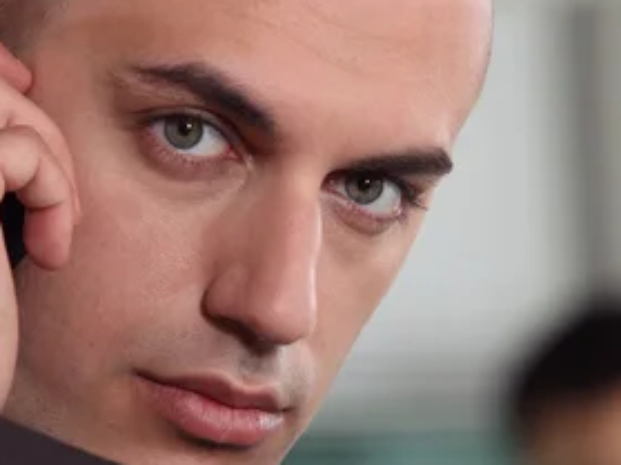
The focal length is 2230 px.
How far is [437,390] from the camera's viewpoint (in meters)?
5.13

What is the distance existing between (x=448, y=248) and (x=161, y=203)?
3987mm

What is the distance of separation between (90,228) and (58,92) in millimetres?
76

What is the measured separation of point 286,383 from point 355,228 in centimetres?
10

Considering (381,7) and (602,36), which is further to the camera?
(602,36)

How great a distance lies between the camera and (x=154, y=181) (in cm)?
110

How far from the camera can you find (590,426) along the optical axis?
3.71 m

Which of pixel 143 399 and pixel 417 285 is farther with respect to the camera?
pixel 417 285

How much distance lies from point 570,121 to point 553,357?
1576mm

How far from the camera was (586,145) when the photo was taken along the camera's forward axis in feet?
17.0

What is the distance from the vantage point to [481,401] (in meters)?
5.19

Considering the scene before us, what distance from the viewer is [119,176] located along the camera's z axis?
110cm

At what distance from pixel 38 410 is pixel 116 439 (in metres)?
0.05

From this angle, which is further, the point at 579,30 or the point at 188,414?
the point at 579,30

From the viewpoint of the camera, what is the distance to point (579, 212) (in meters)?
5.21

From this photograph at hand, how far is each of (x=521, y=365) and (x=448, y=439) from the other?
1.42 m

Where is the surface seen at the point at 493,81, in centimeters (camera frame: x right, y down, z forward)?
(42, -35, 521)

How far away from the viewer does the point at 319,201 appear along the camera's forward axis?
1.13 m

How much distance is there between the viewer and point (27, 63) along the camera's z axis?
1149mm

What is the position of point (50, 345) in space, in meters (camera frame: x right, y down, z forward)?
(-0.13, 0.06, 1.10)

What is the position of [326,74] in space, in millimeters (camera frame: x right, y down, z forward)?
(8, -79, 1116)
